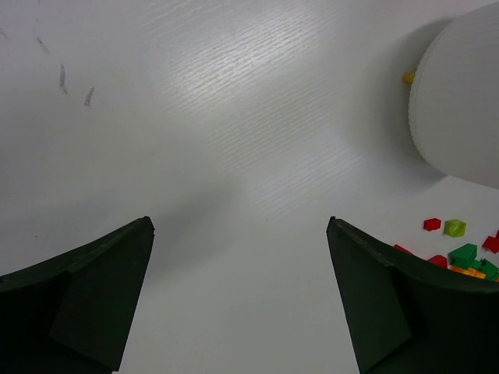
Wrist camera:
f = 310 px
- With pixel columns counted from the left edge, is the small green brick at x=454, y=227's column minus the centre column negative or positive?
- Positive
- From which side should air be blown at the red lego brick at x=433, y=224 to move it away from the photo's middle, right or left?
- Left
